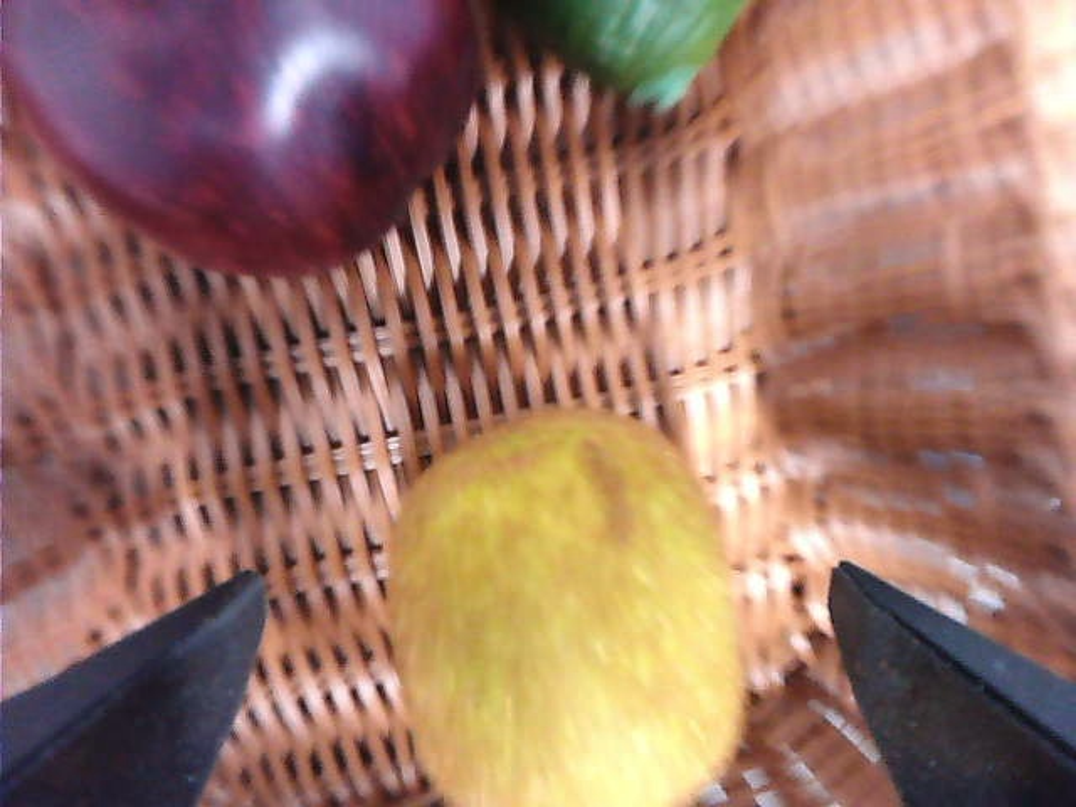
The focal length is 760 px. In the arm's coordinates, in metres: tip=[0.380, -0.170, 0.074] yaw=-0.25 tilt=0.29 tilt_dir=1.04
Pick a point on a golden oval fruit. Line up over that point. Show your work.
Golden oval fruit: pixel (562, 614)
Where the gripper would land: (556, 587)
Error right in the image ≈ 0.000 m
Error up in the image ≈ 0.001 m
Image right, in the arm's axes = (cos(yaw), sin(yaw)) = (cos(-0.25), sin(-0.25)) = (0.969, -0.247)
Image up, in the arm's axes = (-sin(yaw), cos(yaw)) = (0.247, 0.969)
Move = error right · image right + error up · image up = 0.000 · (0.969, -0.247) + 0.001 · (0.247, 0.969) = (0.000, 0.001) m
Target = tip + move = (0.380, -0.170) + (0.000, 0.001) = (0.380, -0.169) m
Length of the move = √(0.000² + 0.001²) = 0.001 m
Lined up to begin with (within 0.02 m)? 0.001 < 0.02, so yes
